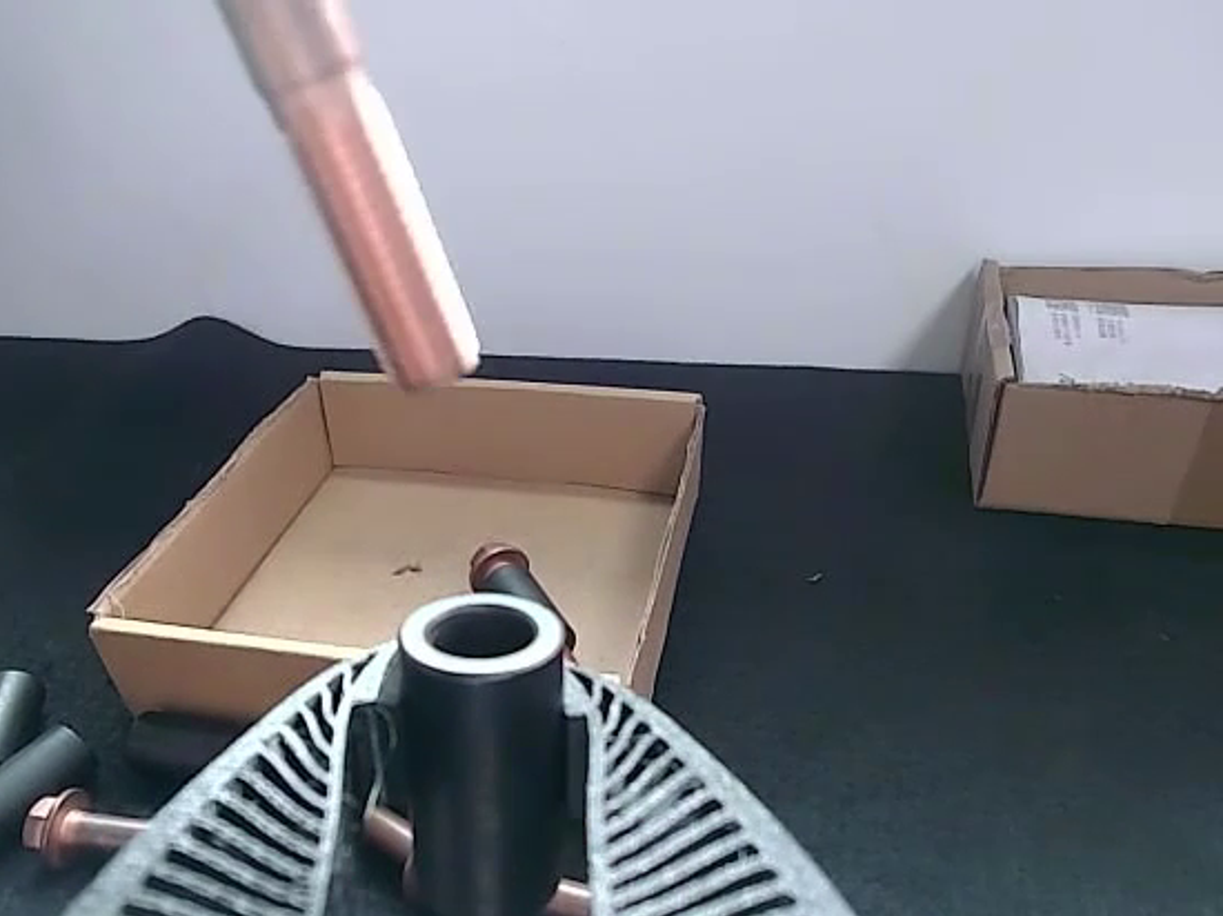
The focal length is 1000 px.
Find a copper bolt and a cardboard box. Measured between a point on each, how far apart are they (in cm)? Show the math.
Copper bolt: pixel (63, 828), depth ≈ 25.9 cm
Cardboard box: pixel (350, 510), depth ≈ 39.1 cm
Difference across the image ≈ 9.8 cm
Depth difference = 39.1 - 25.9 = 13.2 cm
Distance = √(difference across the image² + depth difference²) = √(9.8² + 13.2²) = 16.4 cm
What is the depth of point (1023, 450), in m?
0.348
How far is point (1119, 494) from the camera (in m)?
0.345
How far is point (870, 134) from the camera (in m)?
0.418
